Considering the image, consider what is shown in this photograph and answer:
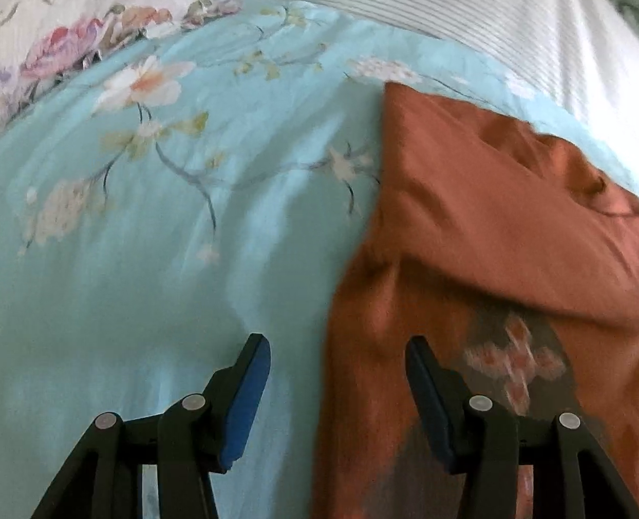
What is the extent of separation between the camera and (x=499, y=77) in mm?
352

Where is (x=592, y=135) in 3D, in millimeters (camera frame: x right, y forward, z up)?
(480, 374, 223)

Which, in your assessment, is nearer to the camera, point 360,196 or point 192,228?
point 192,228

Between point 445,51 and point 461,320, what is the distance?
1.289 ft

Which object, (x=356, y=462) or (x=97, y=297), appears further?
(x=97, y=297)

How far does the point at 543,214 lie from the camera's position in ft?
0.676

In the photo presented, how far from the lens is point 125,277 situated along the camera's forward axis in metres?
0.133

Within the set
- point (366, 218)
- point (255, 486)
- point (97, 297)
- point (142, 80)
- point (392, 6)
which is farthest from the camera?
point (392, 6)

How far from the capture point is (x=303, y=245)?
16.5 centimetres

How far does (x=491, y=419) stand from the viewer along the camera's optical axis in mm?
65

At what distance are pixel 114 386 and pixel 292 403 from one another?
0.248ft

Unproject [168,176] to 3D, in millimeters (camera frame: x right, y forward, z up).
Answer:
(-92, 173, 50)

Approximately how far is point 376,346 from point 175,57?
31.9cm

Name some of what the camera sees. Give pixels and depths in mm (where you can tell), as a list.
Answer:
- flowered cushion (50,23)
- folded garment (524,233): 184 mm

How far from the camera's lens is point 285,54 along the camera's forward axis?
0.274 metres

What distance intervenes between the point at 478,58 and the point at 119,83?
0.464 m

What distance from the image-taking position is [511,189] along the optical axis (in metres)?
0.214

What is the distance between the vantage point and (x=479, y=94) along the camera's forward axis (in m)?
0.316
